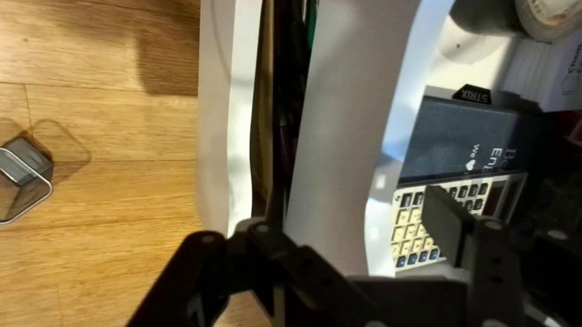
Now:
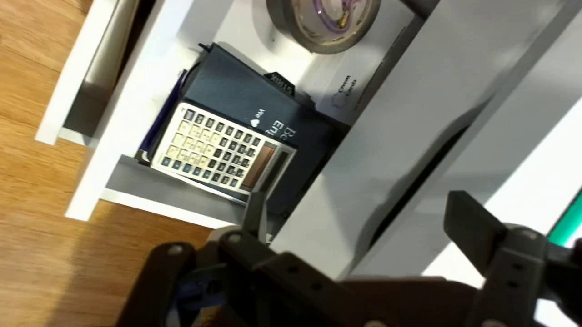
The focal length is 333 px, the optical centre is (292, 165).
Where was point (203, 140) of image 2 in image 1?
hidden
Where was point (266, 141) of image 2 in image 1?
[493, 181]
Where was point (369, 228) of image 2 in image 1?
out of view
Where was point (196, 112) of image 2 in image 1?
[413, 193]
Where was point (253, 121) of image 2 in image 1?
[468, 165]
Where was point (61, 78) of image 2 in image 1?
[230, 217]
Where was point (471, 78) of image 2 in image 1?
out of view
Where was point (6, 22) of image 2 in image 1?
[88, 137]
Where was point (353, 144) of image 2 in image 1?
out of view
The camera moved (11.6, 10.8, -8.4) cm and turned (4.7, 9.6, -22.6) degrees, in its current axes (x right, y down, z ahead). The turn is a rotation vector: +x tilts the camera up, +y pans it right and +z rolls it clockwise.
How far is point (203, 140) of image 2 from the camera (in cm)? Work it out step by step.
Match in image 1: hidden, so can't triangulate
Depth by eye ≈ 32.7 cm
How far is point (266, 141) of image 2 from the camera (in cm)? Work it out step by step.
Match in image 1: (493, 181)
Lens distortion: small
Without the rotation = (493, 181) rotated by (-4.7, -9.6, 22.6) degrees = (402, 267)
Parallax in x = 402 - 266 = 136 px
Pixels from centre = 402 - 292 = 110 px
Depth = (focal length · move right - pixels from centre · move ahead) / parallax = (333 · 11.6 - 110 · (-8.4)) / 136 = (3862.8 - (-924)) / 136 = 4786.8 / 136 = 35.2 cm
